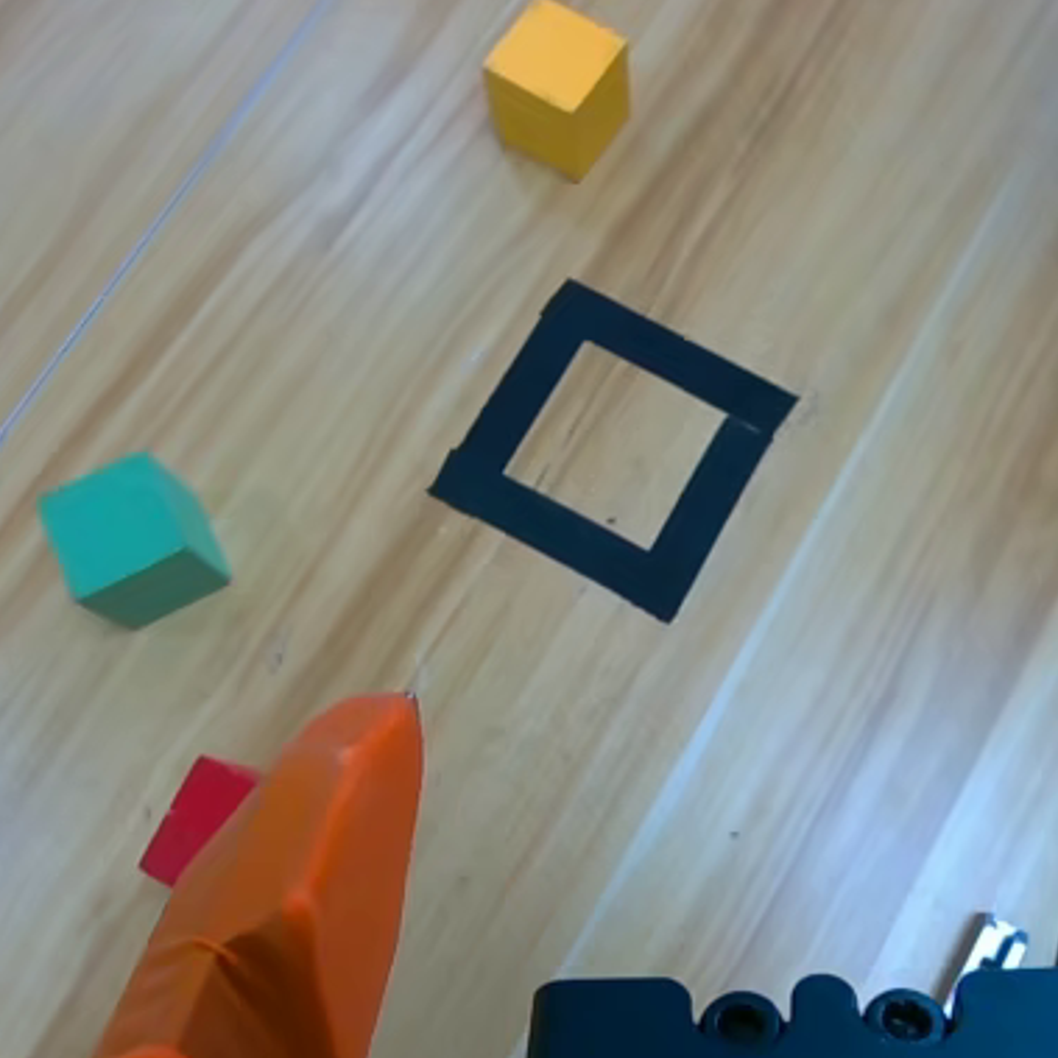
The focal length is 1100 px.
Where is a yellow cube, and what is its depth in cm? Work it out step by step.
Location: (556, 73)
Opposite edges: (491, 51), (624, 121)
Size in the image = sqrt((624 - 491)^2 + (121 - 51)^2) = 150 px
Real size: about 5.7 cm
Distance from the camera = focal length * real size / size in the image = 1100 * 5.7 / 150 = 41.8 cm
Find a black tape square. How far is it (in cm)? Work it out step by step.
Location: (475, 484)
Opposite edges: (499, 384), (733, 510)
Size in the image = sqrt((733 - 499)^2 + (510 - 384)^2) = 266 px
Real size: about 10.1 cm
Distance from the camera = focal length * real size / size in the image = 1100 * 10.1 / 266 = 41.8 cm
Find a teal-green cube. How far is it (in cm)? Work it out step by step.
Location: (129, 529)
Opposite edges: (99, 469), (166, 613)
Size in the image = sqrt((166 - 99)^2 + (613 - 469)^2) = 159 px
Real size: about 5.4 cm
Distance from the camera = focal length * real size / size in the image = 1100 * 5.4 / 159 = 37.4 cm
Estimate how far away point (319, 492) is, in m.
0.407
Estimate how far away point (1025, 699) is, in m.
0.392
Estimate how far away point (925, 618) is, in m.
0.398
